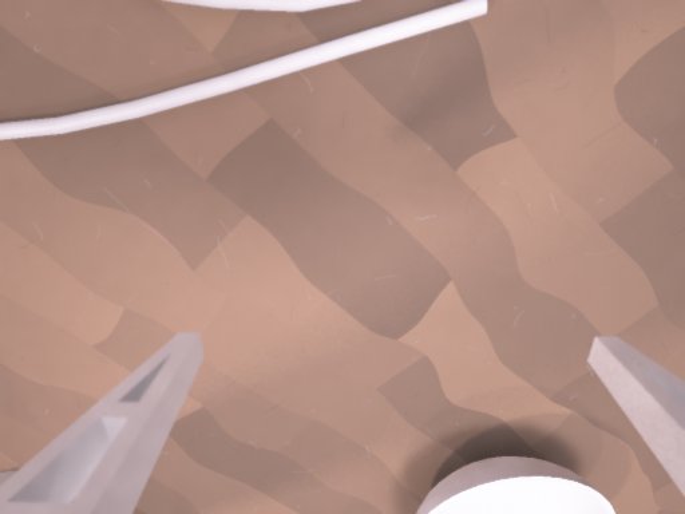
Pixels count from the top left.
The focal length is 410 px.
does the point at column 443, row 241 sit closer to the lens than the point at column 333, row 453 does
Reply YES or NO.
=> YES
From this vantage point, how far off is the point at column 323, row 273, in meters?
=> 0.183 metres
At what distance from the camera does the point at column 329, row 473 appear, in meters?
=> 0.242 metres
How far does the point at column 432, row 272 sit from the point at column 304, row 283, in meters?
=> 0.058 metres
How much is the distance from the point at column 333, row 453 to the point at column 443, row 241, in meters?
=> 0.141 metres
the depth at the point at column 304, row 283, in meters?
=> 0.184 metres
